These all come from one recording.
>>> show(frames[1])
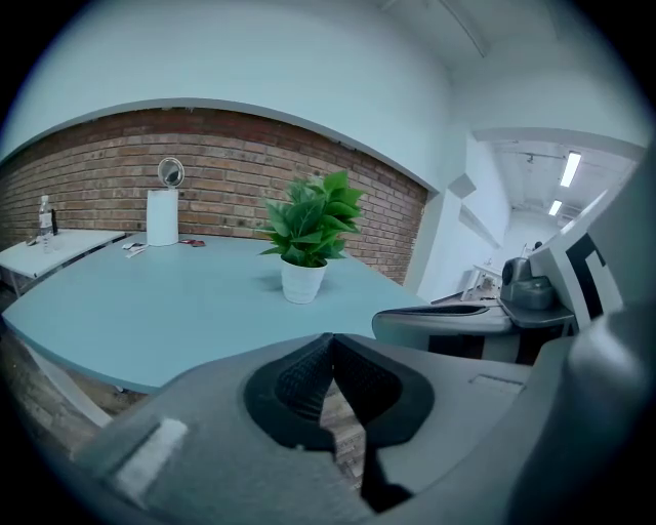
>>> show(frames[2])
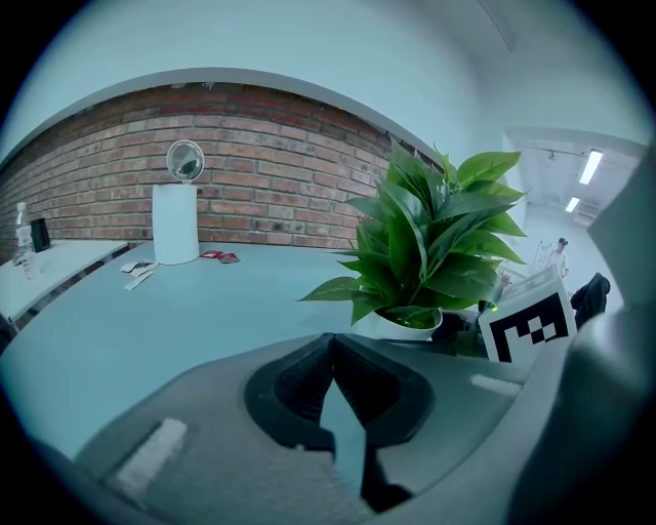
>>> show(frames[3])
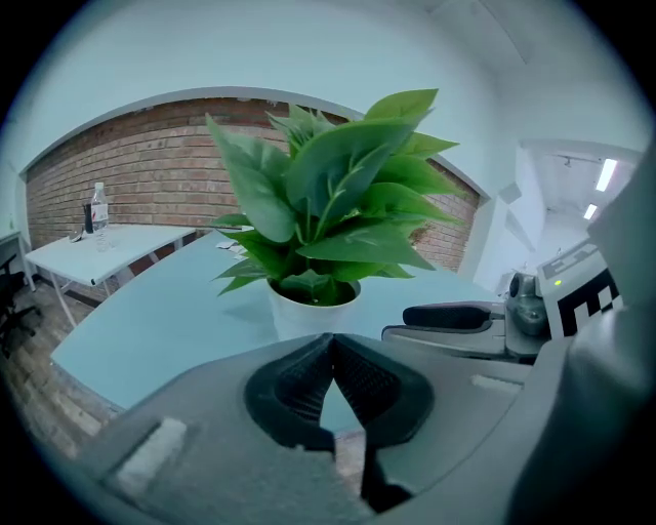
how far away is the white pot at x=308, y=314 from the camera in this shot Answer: Somewhere near 5.0 in.
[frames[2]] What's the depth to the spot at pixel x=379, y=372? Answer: About 2.4 in from the camera.
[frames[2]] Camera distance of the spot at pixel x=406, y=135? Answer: Approximately 23.6 in.
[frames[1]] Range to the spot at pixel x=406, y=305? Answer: Close to 16.0 in.
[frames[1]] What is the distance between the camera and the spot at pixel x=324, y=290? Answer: About 15.9 in from the camera.
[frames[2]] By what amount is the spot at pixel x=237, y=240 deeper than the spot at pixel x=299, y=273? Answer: Something like 6.2 in.
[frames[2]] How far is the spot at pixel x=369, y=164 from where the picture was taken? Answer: About 27.0 in from the camera.
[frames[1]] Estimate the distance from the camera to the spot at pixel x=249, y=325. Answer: Approximately 9.1 in.
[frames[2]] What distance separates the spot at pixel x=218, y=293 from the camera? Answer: About 10.4 in.
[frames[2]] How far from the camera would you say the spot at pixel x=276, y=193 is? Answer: Roughly 22.9 in from the viewpoint.
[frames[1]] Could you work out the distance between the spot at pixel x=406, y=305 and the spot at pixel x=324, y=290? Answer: About 9.4 in apart.
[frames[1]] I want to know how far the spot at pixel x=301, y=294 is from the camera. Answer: Looks like 12.5 in.
